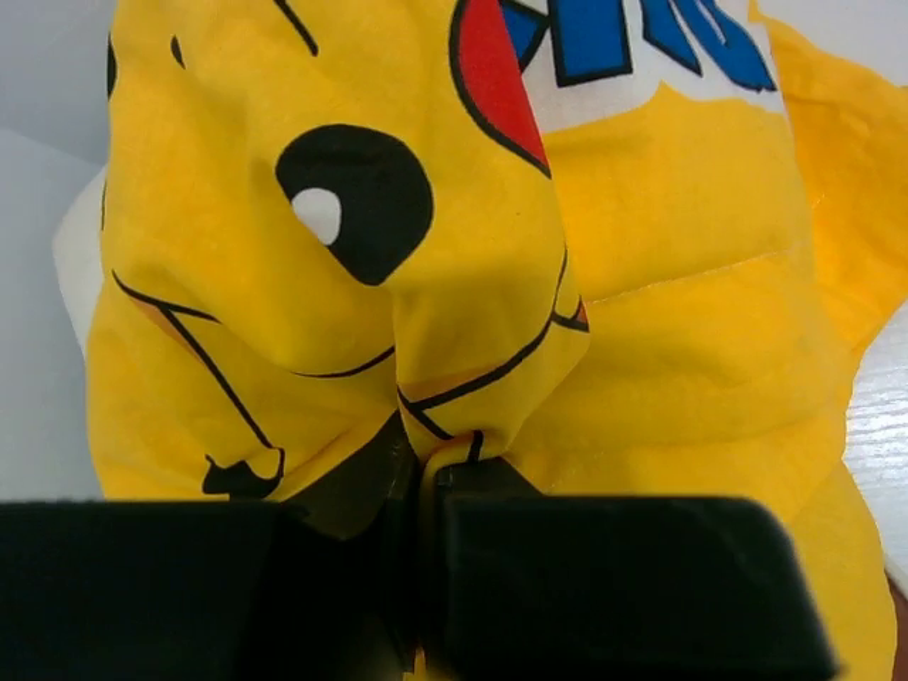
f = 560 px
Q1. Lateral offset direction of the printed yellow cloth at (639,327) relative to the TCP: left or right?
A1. It's right for the printed yellow cloth at (639,327).

